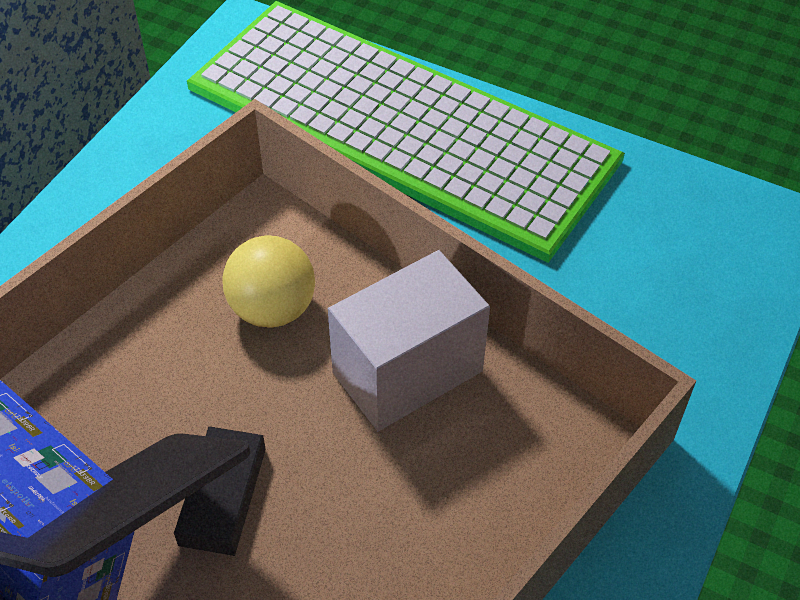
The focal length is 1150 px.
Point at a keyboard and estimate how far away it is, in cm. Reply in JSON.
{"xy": [416, 127], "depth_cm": 95.8}
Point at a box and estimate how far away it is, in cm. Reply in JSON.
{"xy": [408, 339], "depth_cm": 74.8}
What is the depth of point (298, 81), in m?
0.996
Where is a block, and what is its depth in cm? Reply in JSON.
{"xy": [221, 501], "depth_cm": 74.1}
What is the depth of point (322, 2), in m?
2.345
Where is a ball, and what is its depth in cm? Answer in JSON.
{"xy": [268, 281], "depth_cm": 80.2}
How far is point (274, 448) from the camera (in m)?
0.789
